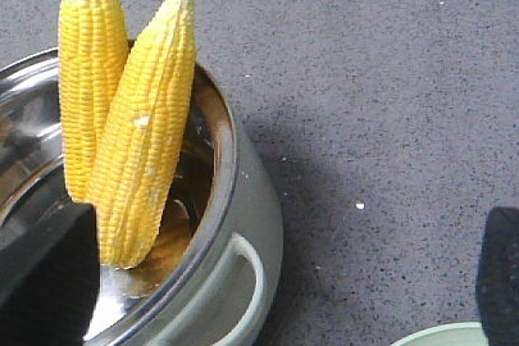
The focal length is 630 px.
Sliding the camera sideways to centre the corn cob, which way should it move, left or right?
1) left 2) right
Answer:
1
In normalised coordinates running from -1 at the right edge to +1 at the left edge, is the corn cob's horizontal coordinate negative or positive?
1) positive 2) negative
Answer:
1
